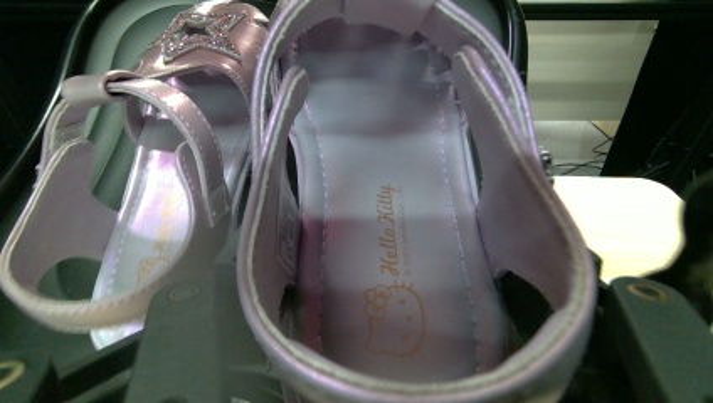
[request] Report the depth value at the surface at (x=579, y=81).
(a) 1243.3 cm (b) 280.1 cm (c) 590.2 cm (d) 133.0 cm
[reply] (d) 133.0 cm
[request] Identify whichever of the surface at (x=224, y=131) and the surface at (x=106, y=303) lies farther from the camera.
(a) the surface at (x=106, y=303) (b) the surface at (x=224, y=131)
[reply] (b) the surface at (x=224, y=131)
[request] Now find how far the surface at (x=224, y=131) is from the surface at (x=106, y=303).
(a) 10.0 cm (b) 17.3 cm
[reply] (a) 10.0 cm
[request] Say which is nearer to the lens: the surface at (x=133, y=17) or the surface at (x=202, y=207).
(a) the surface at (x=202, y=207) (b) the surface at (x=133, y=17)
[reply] (a) the surface at (x=202, y=207)
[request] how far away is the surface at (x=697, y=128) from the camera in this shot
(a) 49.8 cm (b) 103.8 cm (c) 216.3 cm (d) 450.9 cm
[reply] (b) 103.8 cm
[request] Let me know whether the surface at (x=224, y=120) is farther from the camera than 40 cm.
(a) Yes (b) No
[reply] (b) No
